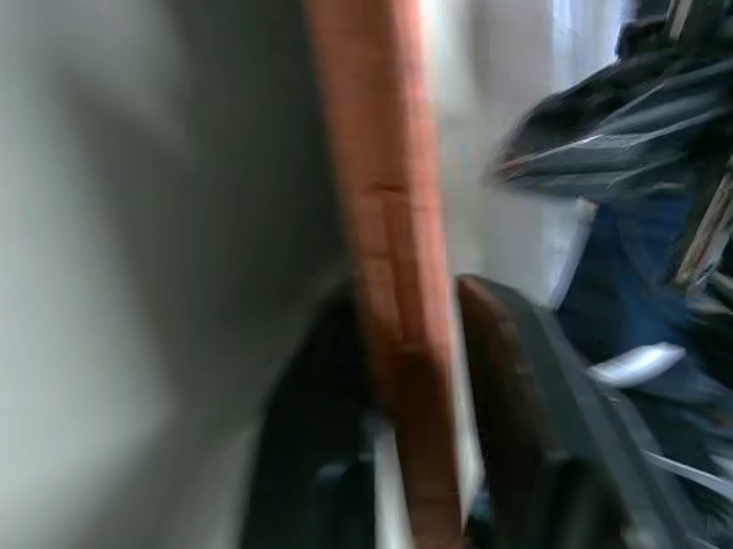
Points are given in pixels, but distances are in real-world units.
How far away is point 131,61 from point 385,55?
1.23 inches

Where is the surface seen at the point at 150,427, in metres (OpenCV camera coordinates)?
(-0.028, 0.020, 0.068)

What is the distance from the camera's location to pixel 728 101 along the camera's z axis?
0.413 ft

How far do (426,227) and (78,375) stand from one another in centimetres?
4.3

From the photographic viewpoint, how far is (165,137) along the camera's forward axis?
67mm

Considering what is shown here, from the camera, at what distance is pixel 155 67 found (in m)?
0.07

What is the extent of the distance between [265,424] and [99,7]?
5.1cm

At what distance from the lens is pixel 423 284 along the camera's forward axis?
0.208 ft

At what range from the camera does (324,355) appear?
0.223 ft

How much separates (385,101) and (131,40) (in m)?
0.03

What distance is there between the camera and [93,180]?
2.37 inches

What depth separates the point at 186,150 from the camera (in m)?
0.07

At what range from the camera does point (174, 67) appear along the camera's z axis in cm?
6.7

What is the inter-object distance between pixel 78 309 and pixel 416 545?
0.06 metres

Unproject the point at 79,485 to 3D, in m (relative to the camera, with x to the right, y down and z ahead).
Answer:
(-0.033, 0.025, 0.062)

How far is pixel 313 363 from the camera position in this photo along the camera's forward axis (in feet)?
0.22

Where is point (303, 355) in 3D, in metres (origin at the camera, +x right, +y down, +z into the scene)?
(-0.008, 0.010, 0.068)

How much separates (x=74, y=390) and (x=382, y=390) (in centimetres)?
3.7
